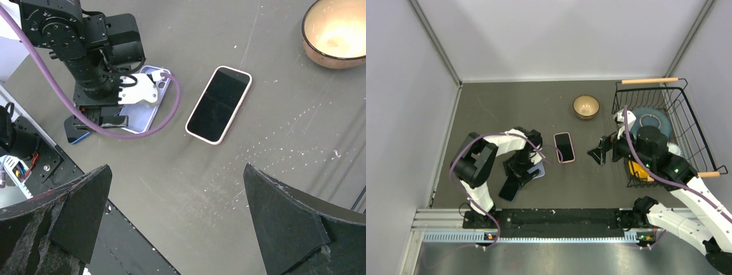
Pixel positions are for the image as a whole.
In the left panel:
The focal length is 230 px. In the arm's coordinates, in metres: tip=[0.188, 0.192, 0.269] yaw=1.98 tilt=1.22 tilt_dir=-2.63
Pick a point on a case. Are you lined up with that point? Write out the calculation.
Case: at (143, 115)
Going straight down, the gripper lands at: (220, 199)
Error right in the image ≈ -0.150 m
Error up in the image ≈ 0.174 m
Image right, in the arm's axes = (cos(yaw), sin(yaw)) = (cos(1.98), sin(1.98)) = (-0.398, 0.917)
Image up, in the arm's axes = (-sin(yaw), cos(yaw)) = (-0.917, -0.398)
Move = error right × image right + error up × image up = -0.150 × (-0.398, 0.917) + 0.174 × (-0.917, -0.398) = (-0.100, -0.207) m
Goal = tip + move = (0.188, 0.192) + (-0.100, -0.207) = (0.088, -0.015) m
Length of the move = √((-0.100)² + (-0.207)²) = 0.230 m
Lined up (within 0.02 m)? 0.230 ≥ 0.02, so no
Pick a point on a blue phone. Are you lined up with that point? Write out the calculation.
Blue phone: at (74, 135)
Going straight down, the gripper lands at: (220, 199)
Error right in the image ≈ -0.319 m
Error up in the image ≈ 0.145 m
Image right, in the arm's axes = (cos(yaw), sin(yaw)) = (cos(1.98), sin(1.98)) = (-0.398, 0.917)
Image up, in the arm's axes = (-sin(yaw), cos(yaw)) = (-0.917, -0.398)
Move = error right × image right + error up × image up = -0.319 × (-0.398, 0.917) + 0.145 × (-0.917, -0.398) = (-0.006, -0.350) m
Goal = tip + move = (0.188, 0.192) + (-0.006, -0.350) = (0.182, -0.158) m
Length of the move = √((-0.006)² + (-0.350)²) = 0.350 m
Lined up (within 0.02 m)? 0.350 ≥ 0.02, so no
